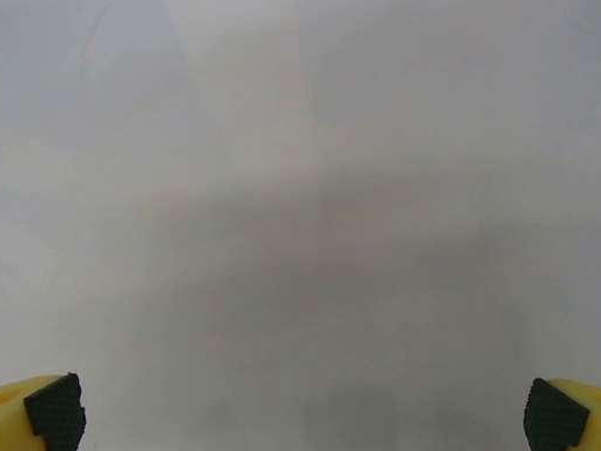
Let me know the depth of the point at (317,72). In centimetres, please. 19 cm
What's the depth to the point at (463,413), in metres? 0.13 m
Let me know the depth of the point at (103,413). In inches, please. 6 in
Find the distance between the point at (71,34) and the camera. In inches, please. 8 in
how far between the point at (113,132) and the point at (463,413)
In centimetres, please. 17 cm
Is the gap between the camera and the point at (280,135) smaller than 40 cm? Yes
